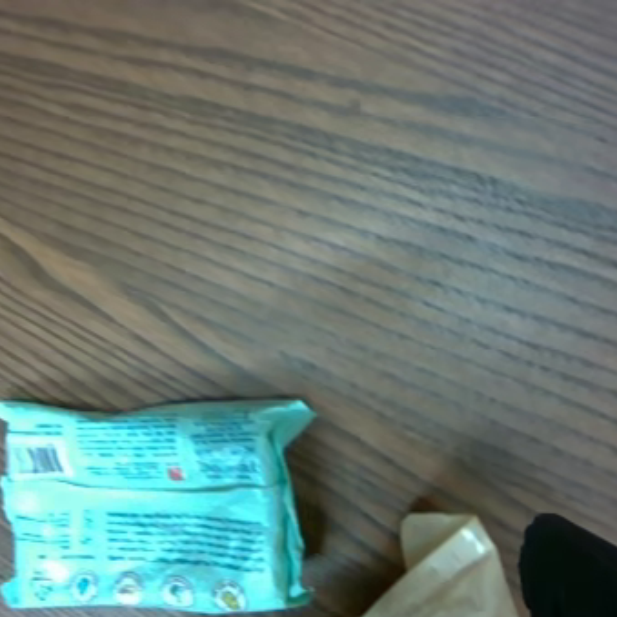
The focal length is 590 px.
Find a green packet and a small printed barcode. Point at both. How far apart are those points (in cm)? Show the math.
Green packet: pixel (148, 490), depth ≈ 21.1 cm
Small printed barcode: pixel (39, 461), depth ≈ 22.4 cm
Difference in the image plane ≈ 4.4 cm
Depth difference = 22.4 − 21.1 = 1.3 cm
Total distance = √(difference in the image plane² + depth difference²) = √(4.4² + 1.3²) = 4.6 cm
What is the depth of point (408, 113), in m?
0.217
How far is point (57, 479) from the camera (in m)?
0.223
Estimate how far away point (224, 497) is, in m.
0.199
